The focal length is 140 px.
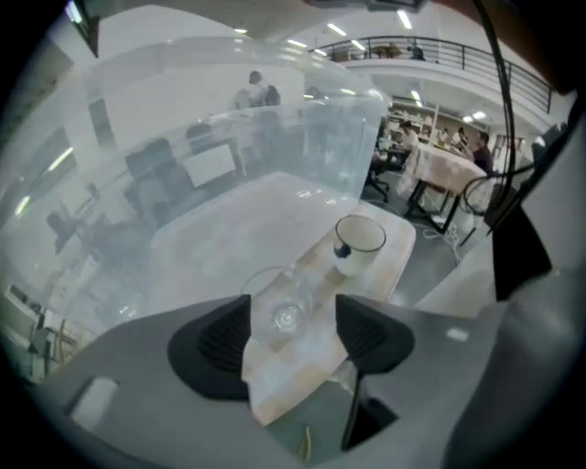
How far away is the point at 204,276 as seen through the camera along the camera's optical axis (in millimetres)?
251

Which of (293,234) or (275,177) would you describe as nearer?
(293,234)

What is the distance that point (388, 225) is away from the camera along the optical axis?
32.5cm

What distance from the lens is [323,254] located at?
0.917ft

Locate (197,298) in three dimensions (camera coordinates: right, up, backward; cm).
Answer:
(-18.5, -13.2, -21.6)

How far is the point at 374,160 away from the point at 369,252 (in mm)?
1692

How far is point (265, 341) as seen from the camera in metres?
0.17

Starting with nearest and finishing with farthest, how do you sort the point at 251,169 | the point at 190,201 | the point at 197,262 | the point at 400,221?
the point at 197,262
the point at 400,221
the point at 190,201
the point at 251,169

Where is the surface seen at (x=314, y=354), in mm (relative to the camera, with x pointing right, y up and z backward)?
(27, -171, -150)

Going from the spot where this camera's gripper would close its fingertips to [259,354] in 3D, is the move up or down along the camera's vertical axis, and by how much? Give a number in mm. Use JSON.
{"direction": "down", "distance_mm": 125}

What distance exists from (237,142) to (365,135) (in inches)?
15.51

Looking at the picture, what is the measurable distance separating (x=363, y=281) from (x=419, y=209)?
1.87 metres

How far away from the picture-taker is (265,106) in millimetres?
397

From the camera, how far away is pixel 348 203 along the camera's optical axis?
40.6 cm

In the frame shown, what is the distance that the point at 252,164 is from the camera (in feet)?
1.60

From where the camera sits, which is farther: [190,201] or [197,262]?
[190,201]

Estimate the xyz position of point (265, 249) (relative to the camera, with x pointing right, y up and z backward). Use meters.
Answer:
(-0.062, -0.045, -0.298)

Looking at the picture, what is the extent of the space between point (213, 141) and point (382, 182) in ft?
6.68

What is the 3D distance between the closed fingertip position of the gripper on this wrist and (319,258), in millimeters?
167

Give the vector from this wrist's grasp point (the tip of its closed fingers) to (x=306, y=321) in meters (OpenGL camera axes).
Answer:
(0.010, -0.086, -0.075)

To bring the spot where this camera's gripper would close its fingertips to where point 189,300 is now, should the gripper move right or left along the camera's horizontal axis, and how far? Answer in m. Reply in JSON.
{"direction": "left", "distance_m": 0.211}

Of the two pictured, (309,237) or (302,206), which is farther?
(302,206)

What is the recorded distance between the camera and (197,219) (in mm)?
390

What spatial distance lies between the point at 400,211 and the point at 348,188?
1.47 metres

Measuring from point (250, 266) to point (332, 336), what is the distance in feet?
0.64

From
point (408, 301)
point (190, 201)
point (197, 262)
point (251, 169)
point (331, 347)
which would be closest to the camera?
point (331, 347)

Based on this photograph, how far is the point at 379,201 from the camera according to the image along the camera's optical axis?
1531 millimetres
